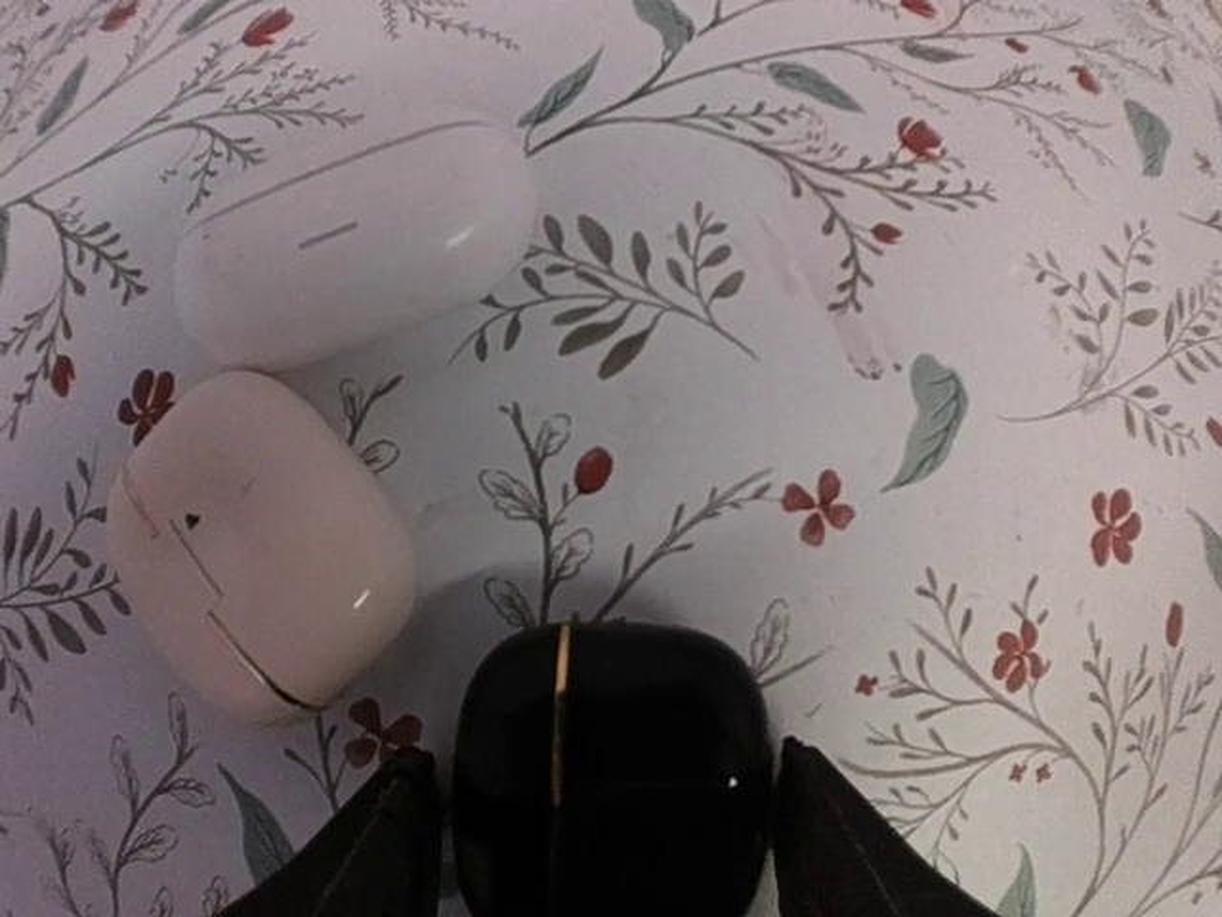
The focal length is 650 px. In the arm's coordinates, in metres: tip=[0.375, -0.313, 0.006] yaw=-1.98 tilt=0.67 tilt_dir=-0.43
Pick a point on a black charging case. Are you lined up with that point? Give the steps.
Black charging case: at (611, 747)
Going straight down, the gripper lands at: (607, 779)
Gap right in the picture ~ 0.000 m
Gap up in the picture ~ 0.009 m
Picture right, in the arm's axes = (cos(yaw), sin(yaw)) = (cos(-1.98), sin(-1.98)) = (-0.398, -0.917)
Picture up, in the arm's axes = (-sin(yaw), cos(yaw)) = (0.917, -0.398)
Move = gap right * picture right + gap up * picture up = 0.000 * (-0.398, -0.917) + 0.009 * (0.917, -0.398) = (0.008, -0.004) m
Goal = tip + move = (0.375, -0.313) + (0.008, -0.004) = (0.383, -0.317) m
Length of the move = sqrt(0.008**2 + (-0.004)**2) = 0.009 m
Lined up (within 0.02 m)? 0.009 < 0.02, so yes
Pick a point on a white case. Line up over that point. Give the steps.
White case: at (352, 239)
Going straight down, the gripper lands at: (607, 779)
Gap right in the picture ~ -0.039 m
Gap up in the picture ~ 0.081 m
Picture right, in the arm's axes = (cos(yaw), sin(yaw)) = (cos(-1.98), sin(-1.98)) = (-0.398, -0.917)
Picture up, in the arm's axes = (-sin(yaw), cos(yaw)) = (0.917, -0.398)
Move = gap right * picture right + gap up * picture up = -0.039 * (-0.398, -0.917) + 0.081 * (0.917, -0.398) = (0.090, 0.004) m
Goal = tip + move = (0.375, -0.313) + (0.090, 0.004) = (0.465, -0.309) m
Length of the move = sqrt(0.090**2 + 0.004**2) = 0.090 m
Already lined up (within 0.02 m)? 0.090 >= 0.02, so no
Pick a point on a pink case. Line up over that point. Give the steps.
Pink case: at (258, 533)
Going straight down, the gripper lands at: (607, 779)
Gap right in the picture ~ -0.049 m
Gap up in the picture ~ 0.035 m
Picture right, in the arm's axes = (cos(yaw), sin(yaw)) = (cos(-1.98), sin(-1.98)) = (-0.398, -0.917)
Picture up, in the arm's axes = (-sin(yaw), cos(yaw)) = (0.917, -0.398)
Move = gap right * picture right + gap up * picture up = -0.049 * (-0.398, -0.917) + 0.035 * (0.917, -0.398) = (0.052, 0.031) m
Goal = tip + move = (0.375, -0.313) + (0.052, 0.031) = (0.427, -0.282) m
Length of the move = sqrt(0.052**2 + 0.031**2) = 0.061 m
Already lined up (within 0.02 m)? 0.061 >= 0.02, so no
